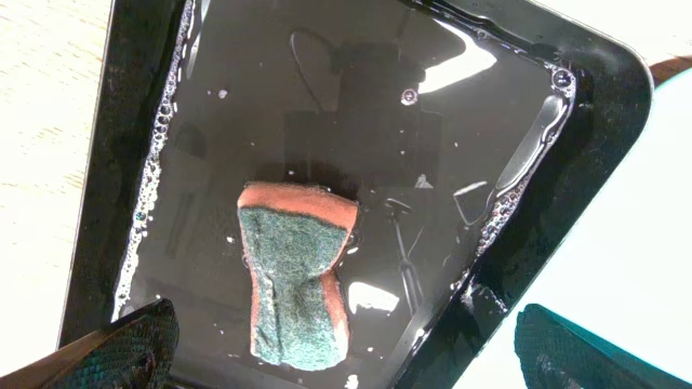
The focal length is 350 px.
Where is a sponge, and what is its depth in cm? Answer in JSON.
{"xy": [297, 275], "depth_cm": 16.5}
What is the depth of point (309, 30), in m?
0.15
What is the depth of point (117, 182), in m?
0.16
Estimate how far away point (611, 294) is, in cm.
18.6
